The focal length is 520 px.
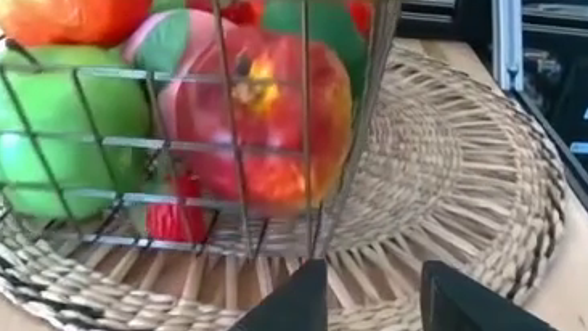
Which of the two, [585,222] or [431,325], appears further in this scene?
[585,222]

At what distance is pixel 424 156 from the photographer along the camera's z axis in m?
0.33

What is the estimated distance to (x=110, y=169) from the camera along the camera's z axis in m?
0.22

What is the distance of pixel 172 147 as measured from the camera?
0.21 metres

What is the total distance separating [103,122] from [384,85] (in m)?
0.25

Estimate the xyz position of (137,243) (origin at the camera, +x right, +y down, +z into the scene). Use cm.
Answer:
(-7.2, 3.6, 24.5)

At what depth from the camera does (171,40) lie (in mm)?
219

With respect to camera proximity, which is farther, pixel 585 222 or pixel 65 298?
pixel 585 222

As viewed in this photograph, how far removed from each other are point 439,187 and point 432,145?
4.8 centimetres

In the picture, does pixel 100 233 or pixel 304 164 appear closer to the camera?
pixel 304 164

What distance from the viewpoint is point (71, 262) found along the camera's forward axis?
23.7 centimetres

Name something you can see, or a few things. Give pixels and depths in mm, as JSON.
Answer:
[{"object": "basket", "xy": [182, 90], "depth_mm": 208}]

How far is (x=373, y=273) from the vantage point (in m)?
0.24

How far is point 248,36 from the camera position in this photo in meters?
0.21

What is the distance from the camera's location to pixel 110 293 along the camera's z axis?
222 mm

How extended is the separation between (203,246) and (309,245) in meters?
0.05

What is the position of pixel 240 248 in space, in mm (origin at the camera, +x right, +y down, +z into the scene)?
(-25, 39, 246)
